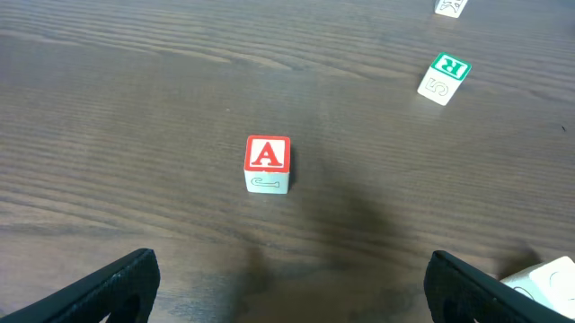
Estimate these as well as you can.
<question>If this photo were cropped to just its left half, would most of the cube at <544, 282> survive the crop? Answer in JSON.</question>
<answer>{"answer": "no"}</answer>
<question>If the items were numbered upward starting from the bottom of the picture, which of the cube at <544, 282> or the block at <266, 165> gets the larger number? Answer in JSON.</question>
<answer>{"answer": "the block"}</answer>
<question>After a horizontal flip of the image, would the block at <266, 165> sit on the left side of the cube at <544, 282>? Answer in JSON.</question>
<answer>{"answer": "no"}</answer>
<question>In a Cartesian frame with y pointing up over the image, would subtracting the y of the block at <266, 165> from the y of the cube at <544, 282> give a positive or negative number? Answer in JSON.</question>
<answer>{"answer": "negative"}</answer>
